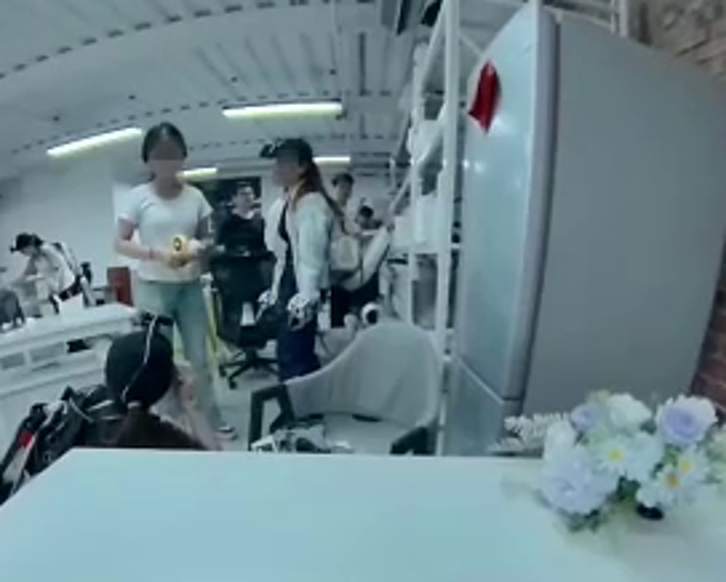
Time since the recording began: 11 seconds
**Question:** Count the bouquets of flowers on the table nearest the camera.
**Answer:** There is one bouquet on the table.

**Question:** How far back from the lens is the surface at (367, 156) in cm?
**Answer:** 556.9cm

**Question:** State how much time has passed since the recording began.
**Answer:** 11 seconds

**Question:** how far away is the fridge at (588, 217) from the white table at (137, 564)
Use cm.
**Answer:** 94.0cm

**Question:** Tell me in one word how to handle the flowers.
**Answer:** Gently

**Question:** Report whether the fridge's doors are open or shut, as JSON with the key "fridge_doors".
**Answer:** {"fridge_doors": "shut"}

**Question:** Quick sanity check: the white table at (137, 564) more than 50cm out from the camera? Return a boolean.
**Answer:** False

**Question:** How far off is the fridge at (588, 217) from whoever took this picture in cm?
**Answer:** 81.2cm

